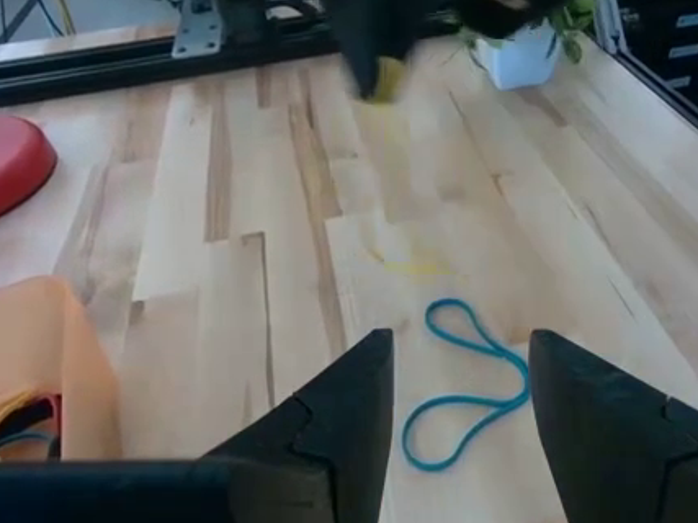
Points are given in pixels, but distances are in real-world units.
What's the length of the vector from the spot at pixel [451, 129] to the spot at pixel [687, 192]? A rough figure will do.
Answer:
19 cm
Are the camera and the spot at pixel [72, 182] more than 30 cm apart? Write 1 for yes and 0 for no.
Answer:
1
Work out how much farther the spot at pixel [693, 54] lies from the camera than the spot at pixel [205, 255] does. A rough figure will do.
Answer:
26 cm
